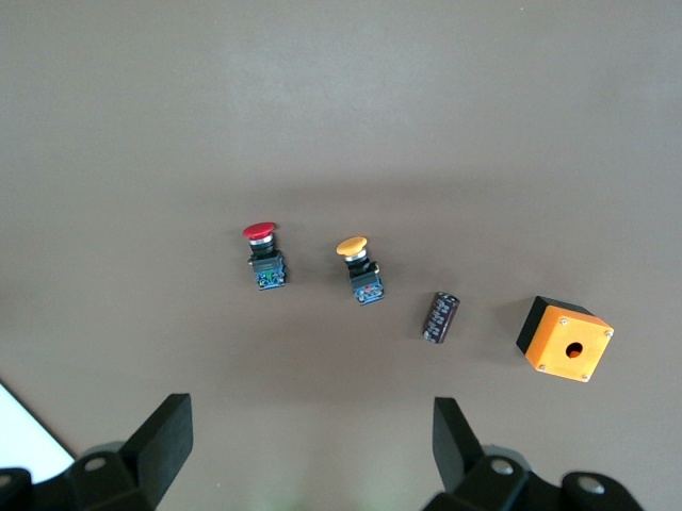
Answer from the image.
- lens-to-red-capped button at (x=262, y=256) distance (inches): 19.8
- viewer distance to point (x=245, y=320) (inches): 21.8
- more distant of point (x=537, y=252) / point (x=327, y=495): point (x=327, y=495)
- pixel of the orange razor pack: no orange razor pack visible
